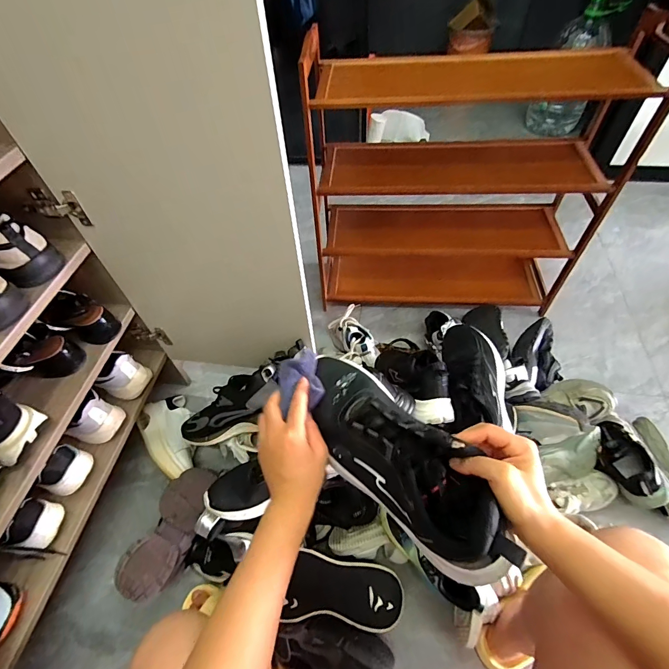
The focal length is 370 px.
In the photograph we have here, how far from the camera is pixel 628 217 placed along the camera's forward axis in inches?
51.99

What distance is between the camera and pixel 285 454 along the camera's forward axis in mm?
383

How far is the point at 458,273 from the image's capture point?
1.132 m

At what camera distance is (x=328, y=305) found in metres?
1.182

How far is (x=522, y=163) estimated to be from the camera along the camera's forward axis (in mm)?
835

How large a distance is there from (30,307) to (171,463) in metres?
0.411

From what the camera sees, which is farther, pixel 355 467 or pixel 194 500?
pixel 194 500

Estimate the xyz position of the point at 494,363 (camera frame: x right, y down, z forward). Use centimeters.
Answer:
(31.8, 6.1, 74.9)

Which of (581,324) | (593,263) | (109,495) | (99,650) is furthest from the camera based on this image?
(593,263)

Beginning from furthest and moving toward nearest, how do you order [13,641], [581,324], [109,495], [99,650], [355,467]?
[581,324], [109,495], [99,650], [13,641], [355,467]

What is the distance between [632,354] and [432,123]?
1488 millimetres

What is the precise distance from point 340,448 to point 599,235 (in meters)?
1.317

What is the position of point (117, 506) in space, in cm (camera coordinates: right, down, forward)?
(-51.5, 40.9, 84.7)

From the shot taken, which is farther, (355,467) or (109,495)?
(109,495)

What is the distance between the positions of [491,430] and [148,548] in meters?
0.665

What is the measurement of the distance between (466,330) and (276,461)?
0.529 meters

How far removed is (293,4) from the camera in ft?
6.391

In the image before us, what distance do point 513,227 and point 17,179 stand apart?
1.063 meters

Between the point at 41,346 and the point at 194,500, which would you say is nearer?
the point at 41,346

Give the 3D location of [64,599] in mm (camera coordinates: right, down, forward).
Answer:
(-549, 540, 712)

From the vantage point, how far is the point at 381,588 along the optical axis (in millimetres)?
626

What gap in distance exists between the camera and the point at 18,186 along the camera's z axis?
0.569 metres

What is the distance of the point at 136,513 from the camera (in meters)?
0.839
